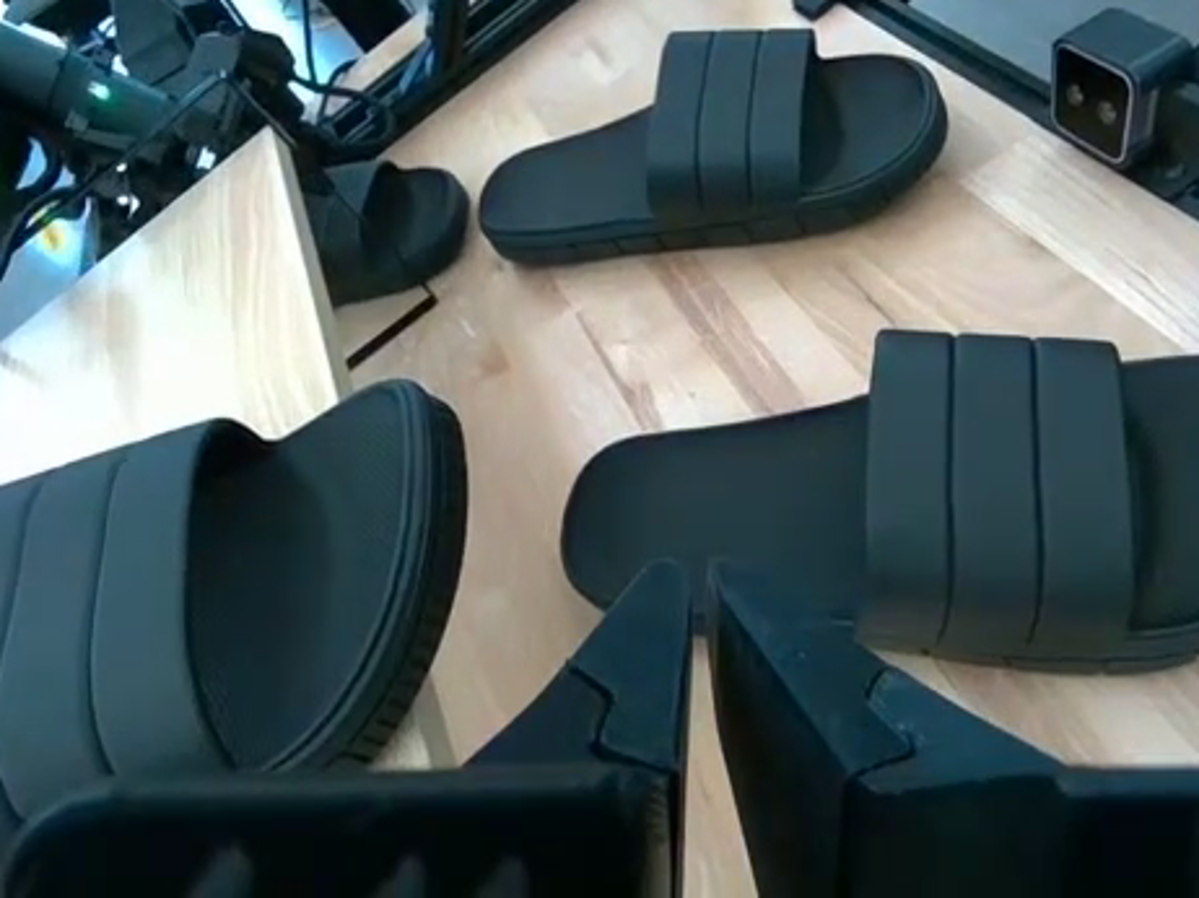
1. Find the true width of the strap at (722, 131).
7.2 cm
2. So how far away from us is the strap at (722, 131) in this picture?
39.6 cm
